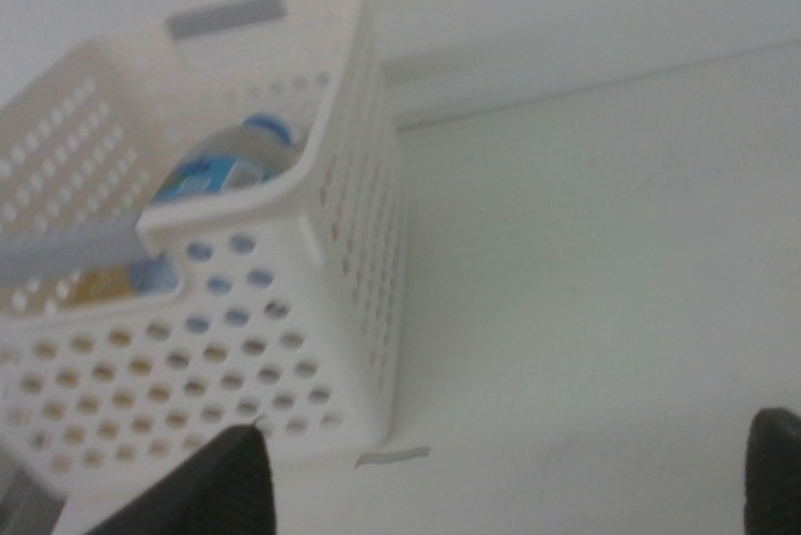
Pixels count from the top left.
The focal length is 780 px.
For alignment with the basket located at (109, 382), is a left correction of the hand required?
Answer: yes
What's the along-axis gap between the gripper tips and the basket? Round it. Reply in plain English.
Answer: Roughly 17cm.
